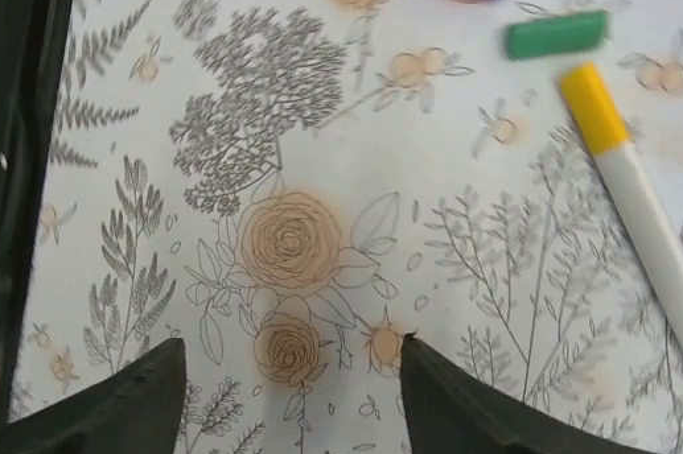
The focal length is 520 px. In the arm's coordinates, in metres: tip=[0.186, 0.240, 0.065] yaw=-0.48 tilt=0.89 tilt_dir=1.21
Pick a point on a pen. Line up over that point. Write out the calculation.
Pen: at (669, 268)
Where the gripper would land: (313, 334)
Error right in the image ≈ 0.124 m
Error up in the image ≈ 0.025 m
Image right, in the arm's axes = (cos(yaw), sin(yaw)) = (cos(-0.48), sin(-0.48)) = (0.887, -0.462)
Image up, in the arm's axes = (-sin(yaw), cos(yaw)) = (0.462, 0.887)
Move = error right * image right + error up * image up = 0.124 * (0.887, -0.462) + 0.025 * (0.462, 0.887) = (0.122, -0.035) m
New position = tip + move = (0.186, 0.240) + (0.122, -0.035) = (0.308, 0.205) m
Length of the move = sqrt(0.122^2 + (-0.035)^2) = 0.127 m
Lined up before moving (within 0.02 m)? 0.127 >= 0.02, so no
